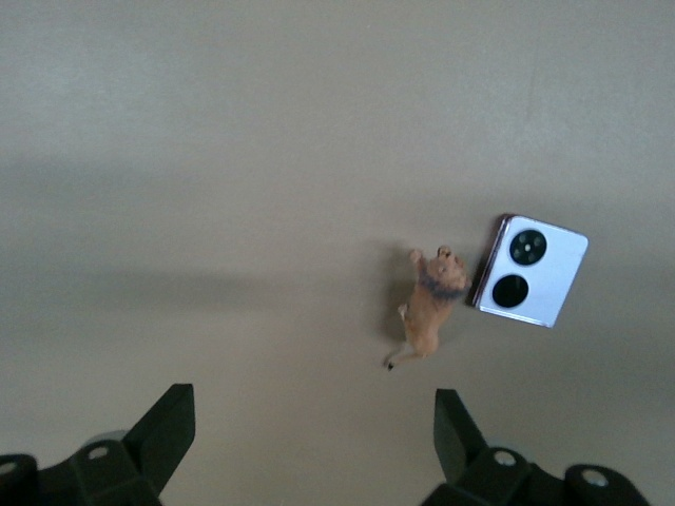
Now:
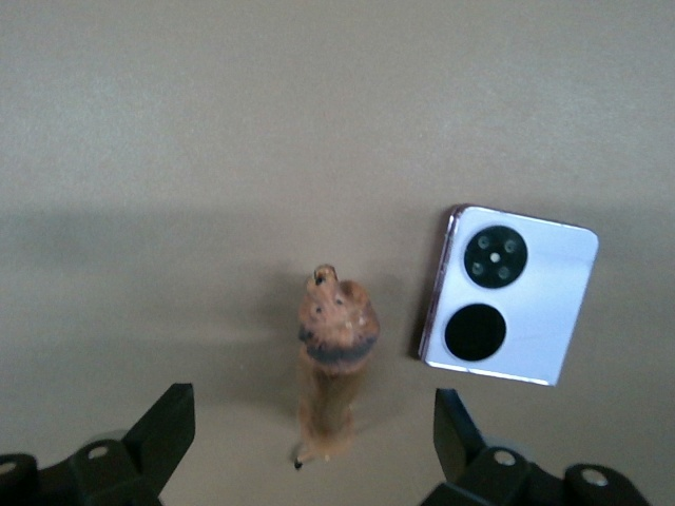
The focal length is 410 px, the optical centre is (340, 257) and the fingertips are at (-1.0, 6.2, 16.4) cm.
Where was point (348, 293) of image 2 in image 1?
[457, 262]
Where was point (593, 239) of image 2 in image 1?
[585, 242]
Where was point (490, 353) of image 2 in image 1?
[517, 304]
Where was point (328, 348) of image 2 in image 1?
[450, 290]
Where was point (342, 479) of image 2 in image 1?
[414, 379]
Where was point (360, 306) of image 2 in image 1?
[462, 269]
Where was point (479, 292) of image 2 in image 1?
[515, 267]
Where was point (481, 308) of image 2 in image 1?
[515, 277]
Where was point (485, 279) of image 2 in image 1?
[520, 260]
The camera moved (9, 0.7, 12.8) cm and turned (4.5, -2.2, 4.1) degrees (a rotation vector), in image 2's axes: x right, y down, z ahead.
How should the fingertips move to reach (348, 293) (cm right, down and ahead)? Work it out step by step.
In image 1: (457, 262)
Lens distortion: small
Without the rotation = (457, 262) rotated by (-4.5, 2.2, -4.1) degrees = (476, 285)
Parallax in x = 476 - 348 = 128 px
Pixels from centre = 476 - 340 = 136 px
Depth = (focal length * move right - pixels from centre * move ahead) / parallax = (410 * 9 - 136 * 12.8) / 128 = (3690 - 1740.8) / 128 = 1949.2 / 128 = 15.2 cm
Right of the camera = (x - centre x) * depth / focal length = (348 - 340) * 15.2 / 410 = 0.3 cm
Down from the camera = (y - centre y) * depth / focal length = (293 - 257) * 15.2 / 410 = 1.3 cm
Offset = (right, down, depth) - fingertips = (0.3, 1.3, 15.2) - (-1.0, 6.2, 16.4) = (1.3, -4.9, -1.2) cm
Between the fingers? no
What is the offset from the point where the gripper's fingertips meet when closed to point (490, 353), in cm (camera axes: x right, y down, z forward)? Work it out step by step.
In image 1: (517, 304)
Lens distortion: small
Without the rotation = (517, 304) rotated by (-4.5, 2.2, -4.1) degrees = (542, 324)
Parallax in x = 542 - 490 = 52 px
Pixels from centre = 542 - 340 = 202 px
Depth = (focal length * move right - pixels from centre * move ahead) / parallax = (410 * 9 - 202 * 12.8) / 52 = (3690 - 2585.6) / 52 = 1104.4 / 52 = 21.2 cm
Right of the camera = (x - centre x) * depth / focal length = (490 - 340) * 21.2 / 410 = 7.8 cm
Down from the camera = (y - centre y) * depth / focal length = (353 - 257) * 21.2 / 410 = 5.0 cm
Offset = (right, down, depth) - fingertips = (7.8, 5.0, 21.2) - (-1.0, 6.2, 16.4) = (8.8, -1.2, 4.8) cm
Between the fingers? no
